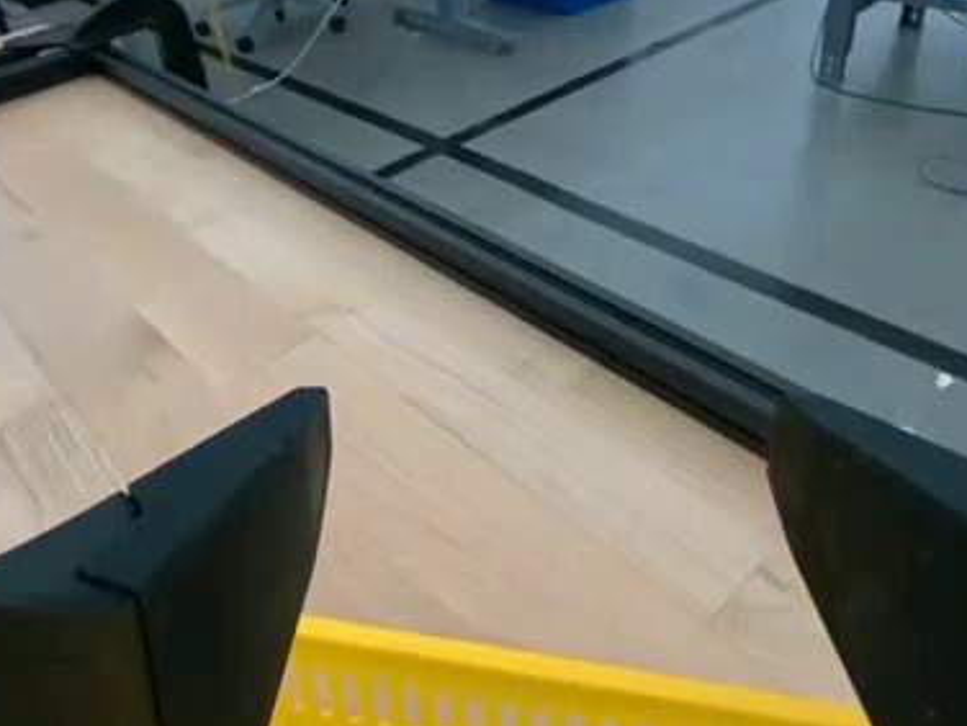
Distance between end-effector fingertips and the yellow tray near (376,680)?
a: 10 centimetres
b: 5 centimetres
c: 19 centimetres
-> a: 10 centimetres
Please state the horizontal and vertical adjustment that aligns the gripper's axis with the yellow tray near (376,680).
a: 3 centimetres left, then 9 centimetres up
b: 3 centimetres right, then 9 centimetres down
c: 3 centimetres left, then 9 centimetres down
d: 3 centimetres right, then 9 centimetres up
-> c: 3 centimetres left, then 9 centimetres down
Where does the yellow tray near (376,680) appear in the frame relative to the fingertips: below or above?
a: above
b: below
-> b: below
